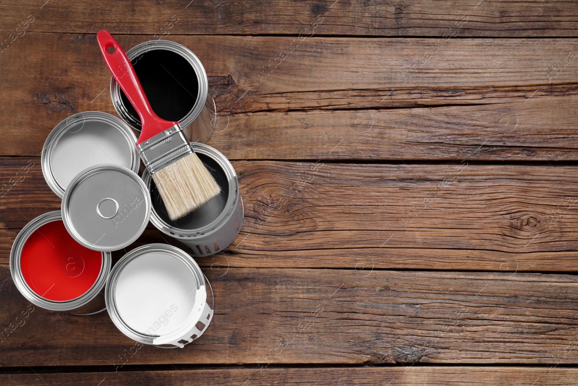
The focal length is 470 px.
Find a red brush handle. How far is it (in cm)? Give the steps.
Pixel: (131, 86)
Edge pixels: (100, 30), (156, 134)
Size in pixels = √((156 - 100)² + (134 - 30)²) = 118 px
Actual size ≈ 12.6 cm
Depth = focal length × actual size / size in pixels = 470 × 12.6 / 118 = 50.2 cm
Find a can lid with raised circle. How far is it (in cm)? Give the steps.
Pixel: (106, 208)
Edge pixels: (66, 227), (146, 188)
Size in pixels = √((146 - 66)² + (227 - 188)²) = 89 px
Actual size ≈ 9.4 cm
Depth = focal length × actual size / size in pixels = 470 × 9.4 / 89 = 49.6 cm
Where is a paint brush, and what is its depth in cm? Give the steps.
Pixel: (160, 142)
Edge pixels: (100, 31), (197, 206)
Size in pixels = √((197 - 100)² + (206 - 31)²) = 200 px
Actual size ≈ 21.5 cm
Depth = focal length × actual size / size in pixels = 470 × 21.5 / 200 = 50.5 cm
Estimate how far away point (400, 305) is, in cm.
61.5
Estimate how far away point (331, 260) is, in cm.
61.9
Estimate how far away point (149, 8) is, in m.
0.654
